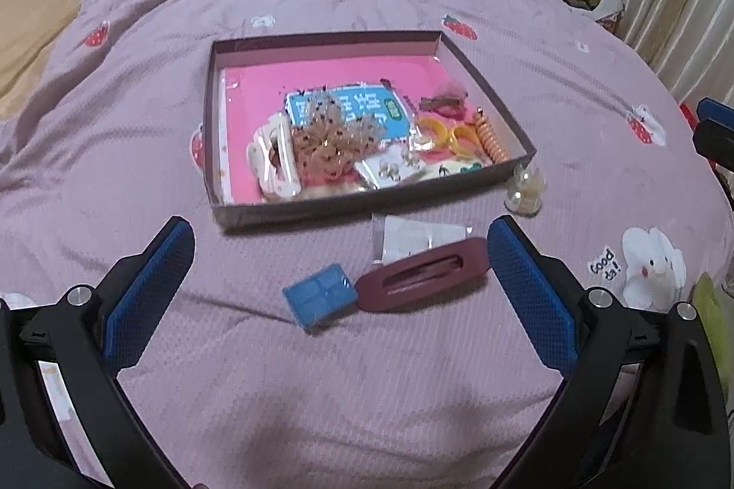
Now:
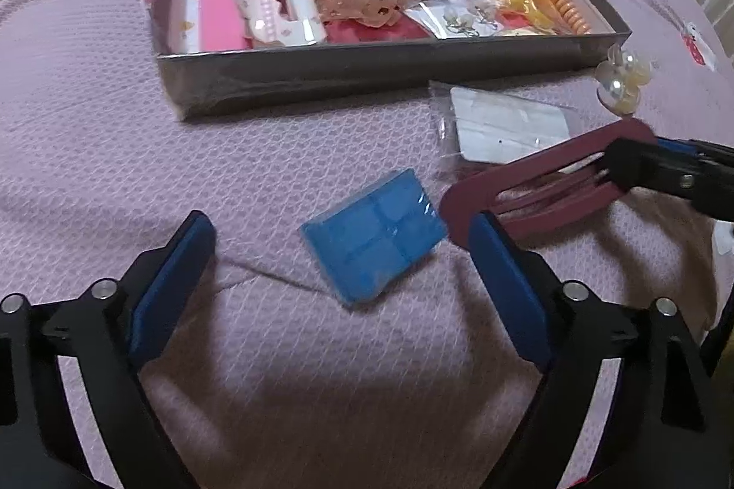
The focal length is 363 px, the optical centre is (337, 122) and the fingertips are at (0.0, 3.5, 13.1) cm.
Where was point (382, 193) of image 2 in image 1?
[322, 276]
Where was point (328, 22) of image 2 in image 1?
[304, 180]
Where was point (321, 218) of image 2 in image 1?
[291, 286]
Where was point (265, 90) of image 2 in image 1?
[270, 219]
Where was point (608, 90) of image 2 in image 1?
[510, 199]
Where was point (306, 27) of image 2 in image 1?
[290, 186]
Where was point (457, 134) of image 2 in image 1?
[382, 248]
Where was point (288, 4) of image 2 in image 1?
[280, 170]
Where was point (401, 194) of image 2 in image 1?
[331, 276]
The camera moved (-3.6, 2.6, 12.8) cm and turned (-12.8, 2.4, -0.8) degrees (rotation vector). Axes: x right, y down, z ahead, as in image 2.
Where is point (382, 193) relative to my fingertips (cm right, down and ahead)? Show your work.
Same point in image 1: (322, 276)
Lens distortion: too large to triangulate
Depth by eye ≈ 11.6 cm
Right of the camera = (x − centre x) × depth / focal length = (382 − 337) × 11.6 / 363 = 1.4 cm
Down from the camera = (y − centre y) × depth / focal length = (193 − 122) × 11.6 / 363 = 2.3 cm
Offset = (right, down, depth) − fingertips = (1.4, 2.3, 11.6) − (0.0, 3.5, 13.1) = (1.4, -1.2, -1.5) cm
Between the fingers? maybe
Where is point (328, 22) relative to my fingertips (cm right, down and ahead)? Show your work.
Same point in image 1: (304, 180)
Lens distortion: small
With the camera's turn undone = (304, 180) rotated by (12.8, -2.4, 0.8) degrees = (289, 98)
Shift in y = 98 − 22 = 76 px
Pixels from centre = 98 − 122 = -24 px
Depth = (focal length × move down − pixels from centre × move ahead) / shift = (363 × 2.6 − (-24) × 12.8) / 76 = (943.8 − (-307.2)) / 76 = 1251 / 76 = 16.5 cm
Right of the camera = (x − centre x) × depth / focal length = (328 − 337) × 16.5 / 363 = -0.4 cm
Down from the camera = (y − centre y) × depth / focal length = (22 − 122) × 16.5 / 363 = -4.5 cm
Offset = (right, down, depth) − fingertips = (-0.4, -4.5, 16.5) − (0.0, 3.5, 13.1) = (-0.4, -8.0, 3.4) cm
Between the fingers? no
